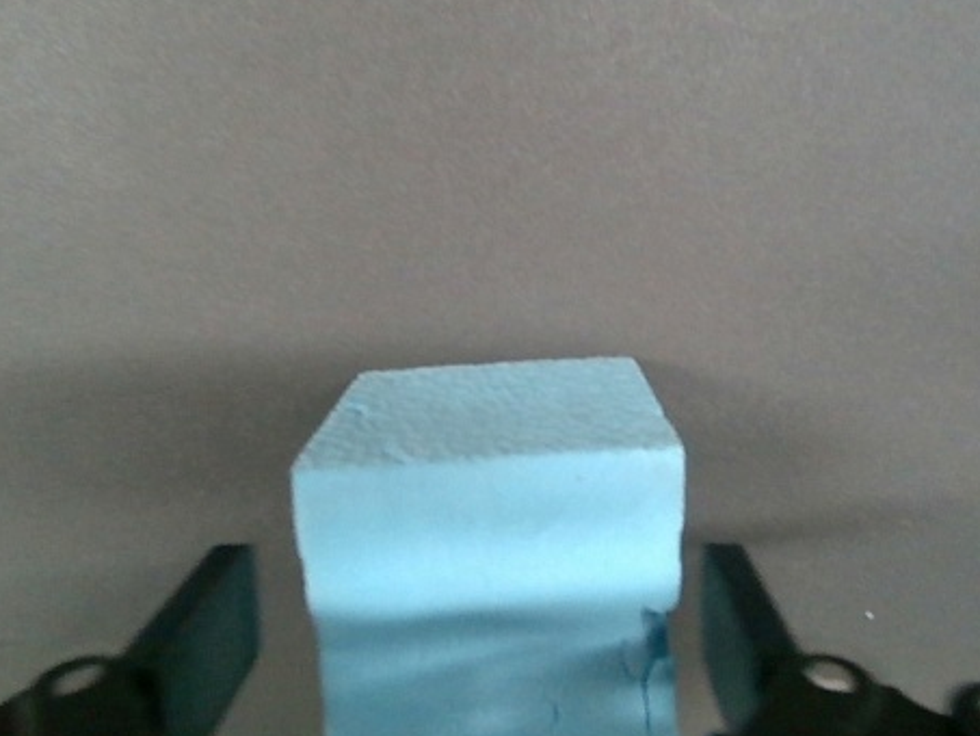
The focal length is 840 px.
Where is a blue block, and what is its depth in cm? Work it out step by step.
Location: (490, 509)
Edges: (306, 580), (678, 580)
Span in the image = 678 - 306 = 372 px
True span ≈ 5.6 cm
Distance from the camera = focal length × true span / span in the image = 840 × 5.6 / 372 = 12.6 cm
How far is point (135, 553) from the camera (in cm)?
18.8
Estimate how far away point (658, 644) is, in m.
0.129
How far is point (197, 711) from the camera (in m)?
0.128
